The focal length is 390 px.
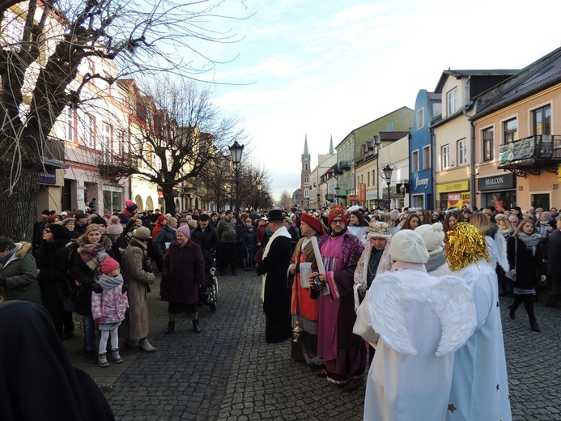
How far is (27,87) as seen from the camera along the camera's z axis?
13.3 feet

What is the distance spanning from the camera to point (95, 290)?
16.9 ft

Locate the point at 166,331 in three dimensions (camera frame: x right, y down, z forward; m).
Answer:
(-1.98, 2.10, 6.82)

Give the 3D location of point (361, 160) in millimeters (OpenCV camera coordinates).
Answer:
(10303, -6336, 50062)

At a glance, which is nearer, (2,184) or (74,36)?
(74,36)

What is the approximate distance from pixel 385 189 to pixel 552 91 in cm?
2268

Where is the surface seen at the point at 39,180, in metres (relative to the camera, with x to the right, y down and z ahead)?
(-3.43, -0.42, 5.59)

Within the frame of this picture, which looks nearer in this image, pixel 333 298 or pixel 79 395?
pixel 79 395

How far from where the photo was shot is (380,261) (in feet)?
14.0

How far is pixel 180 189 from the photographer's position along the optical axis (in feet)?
101

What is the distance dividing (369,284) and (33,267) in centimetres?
427

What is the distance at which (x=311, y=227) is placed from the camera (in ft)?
16.7

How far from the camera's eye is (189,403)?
4320mm

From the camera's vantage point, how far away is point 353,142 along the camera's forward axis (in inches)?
2149

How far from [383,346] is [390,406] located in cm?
37

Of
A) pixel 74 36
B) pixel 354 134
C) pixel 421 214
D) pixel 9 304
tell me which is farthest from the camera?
pixel 354 134

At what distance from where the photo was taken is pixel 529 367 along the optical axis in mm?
5133

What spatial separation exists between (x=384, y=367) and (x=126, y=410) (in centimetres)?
294

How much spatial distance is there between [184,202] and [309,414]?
42652 millimetres

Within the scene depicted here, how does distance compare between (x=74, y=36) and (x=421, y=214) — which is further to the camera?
(x=421, y=214)

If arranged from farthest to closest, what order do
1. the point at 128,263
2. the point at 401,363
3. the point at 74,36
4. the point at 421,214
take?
the point at 421,214 → the point at 128,263 → the point at 74,36 → the point at 401,363

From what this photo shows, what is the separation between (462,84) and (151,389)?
81.0 feet

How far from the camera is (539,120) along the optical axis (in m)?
17.2
